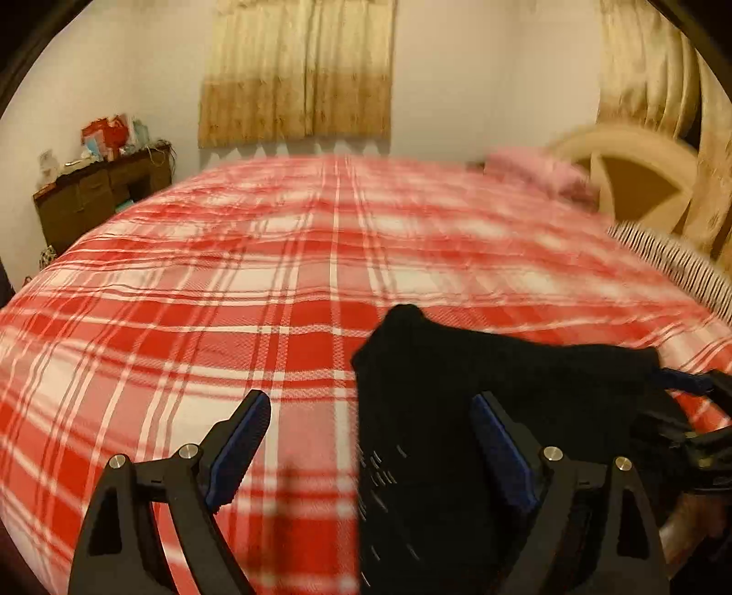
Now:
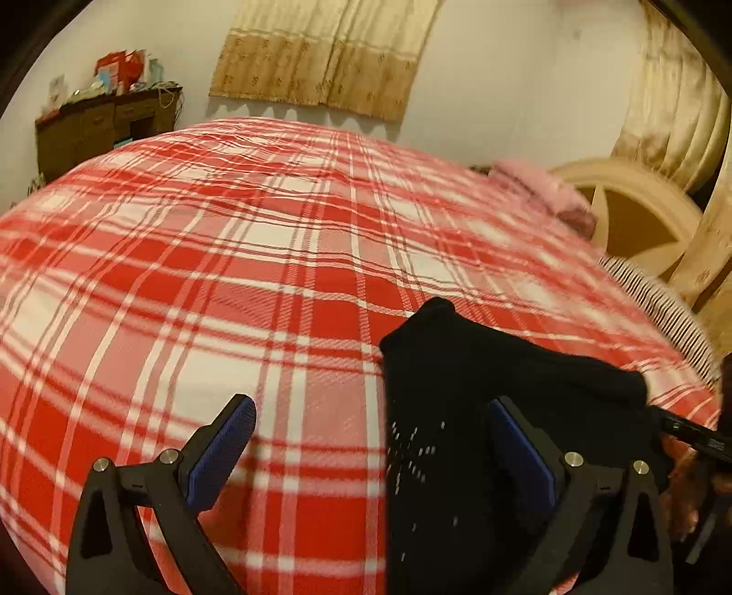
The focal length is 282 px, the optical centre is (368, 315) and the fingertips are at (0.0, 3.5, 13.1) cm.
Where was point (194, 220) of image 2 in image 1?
[185, 277]
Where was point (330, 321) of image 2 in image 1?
[304, 354]
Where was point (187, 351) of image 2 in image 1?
[180, 397]
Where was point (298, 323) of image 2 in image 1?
[275, 360]
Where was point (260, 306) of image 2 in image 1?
[241, 349]
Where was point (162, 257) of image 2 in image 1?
[158, 316]
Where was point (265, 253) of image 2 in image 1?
[248, 298]
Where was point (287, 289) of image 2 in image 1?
[265, 330]
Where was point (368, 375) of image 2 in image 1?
[340, 401]
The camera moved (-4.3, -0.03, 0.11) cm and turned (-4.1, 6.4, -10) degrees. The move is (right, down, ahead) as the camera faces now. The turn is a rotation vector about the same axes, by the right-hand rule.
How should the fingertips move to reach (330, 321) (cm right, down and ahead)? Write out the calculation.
Match in image 1: (304, 354)
Lens distortion: small
With the camera's turn undone = (304, 354) rotated by (4.1, -6.4, 10) degrees = (266, 320)
Shift in x = 266 - 330 = -64 px
Pixels from centre = 266 - 368 = -102 px
Depth = (focal length * move right - pixels from centre * move ahead) / shift = (282 * (-4.3) - (-102) * 0.11) / (-64) = (-1212.6 - (-11.22)) / (-64) = -1201.38 / (-64) = 18.8 cm
Right of the camera = (x - centre x) * depth / focal length = (330 - 368) * 18.8 / 282 = -2.5 cm
Down from the camera = (y - centre y) * depth / focal length = (321 - 315) * 18.8 / 282 = 0.4 cm
Offset = (right, down, depth) - fingertips = (-2.5, 0.4, 18.8) - (0.0, 3.5, 13.1) = (-2.5, -3.1, 5.7) cm
Between the fingers? no
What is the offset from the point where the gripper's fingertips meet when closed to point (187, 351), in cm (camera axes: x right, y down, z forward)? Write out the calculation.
Match in image 1: (180, 397)
Lens distortion: too large to triangulate
Depth by eye ~ 13.7 cm
Right of the camera ~ -10.4 cm
Down from the camera ~ 2.1 cm
Offset = (right, down, depth) - fingertips = (-10.4, 2.1, 13.7) - (0.0, 3.5, 13.1) = (-10.4, -1.4, 0.6) cm
Between the fingers? no
